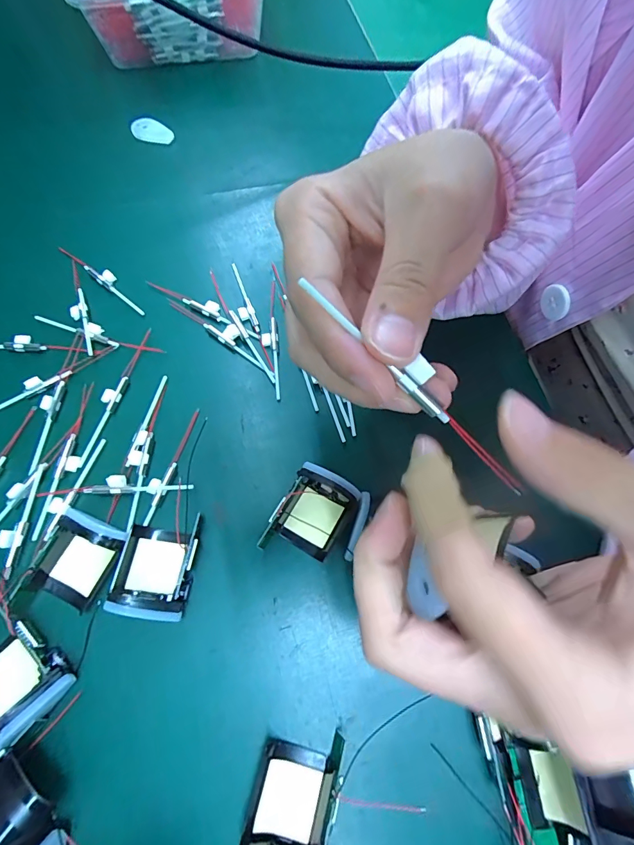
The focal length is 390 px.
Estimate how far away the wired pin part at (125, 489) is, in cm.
21.7
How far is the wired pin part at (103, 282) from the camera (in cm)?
27.3
